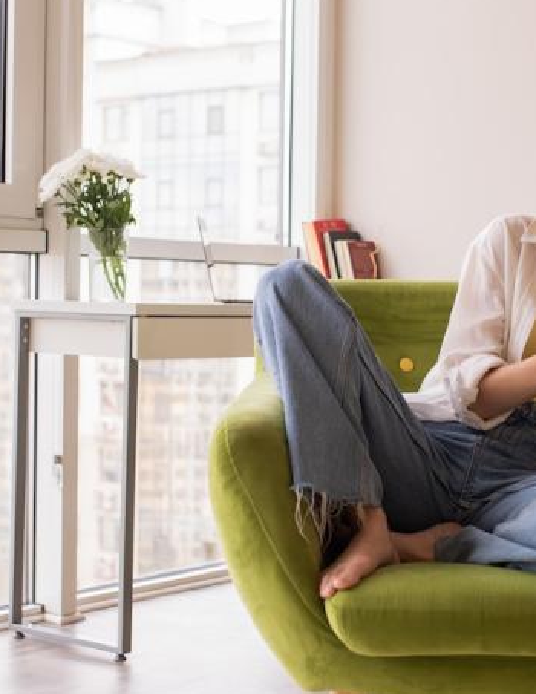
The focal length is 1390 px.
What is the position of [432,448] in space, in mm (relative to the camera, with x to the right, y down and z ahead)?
(252, 155, 2125)

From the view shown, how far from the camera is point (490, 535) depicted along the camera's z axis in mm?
1954

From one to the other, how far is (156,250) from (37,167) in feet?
1.52

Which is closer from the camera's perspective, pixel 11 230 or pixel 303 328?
pixel 303 328

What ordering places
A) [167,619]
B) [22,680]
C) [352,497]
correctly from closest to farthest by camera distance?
[352,497] < [22,680] < [167,619]

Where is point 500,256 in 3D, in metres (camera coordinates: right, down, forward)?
(0.38, -0.15, 2.30)

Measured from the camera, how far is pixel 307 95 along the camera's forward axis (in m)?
4.04

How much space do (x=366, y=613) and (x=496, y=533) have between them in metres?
0.29

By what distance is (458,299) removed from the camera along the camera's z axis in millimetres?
2297

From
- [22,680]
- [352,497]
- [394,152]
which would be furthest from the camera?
[394,152]

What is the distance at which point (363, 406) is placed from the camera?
2.00 metres

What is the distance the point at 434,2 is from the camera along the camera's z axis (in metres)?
3.82

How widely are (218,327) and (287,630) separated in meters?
1.26

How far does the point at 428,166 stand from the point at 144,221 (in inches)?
31.8

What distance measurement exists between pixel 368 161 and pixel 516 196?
1.67 feet

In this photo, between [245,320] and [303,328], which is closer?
[303,328]

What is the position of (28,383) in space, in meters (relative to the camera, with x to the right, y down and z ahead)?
(-0.54, 0.08, 3.16)

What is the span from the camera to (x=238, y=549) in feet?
6.15

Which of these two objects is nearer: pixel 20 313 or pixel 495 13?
pixel 20 313

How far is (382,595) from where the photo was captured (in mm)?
1786

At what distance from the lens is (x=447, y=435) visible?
7.19 ft

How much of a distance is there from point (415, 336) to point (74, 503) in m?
1.13

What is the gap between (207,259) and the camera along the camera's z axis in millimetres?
3541
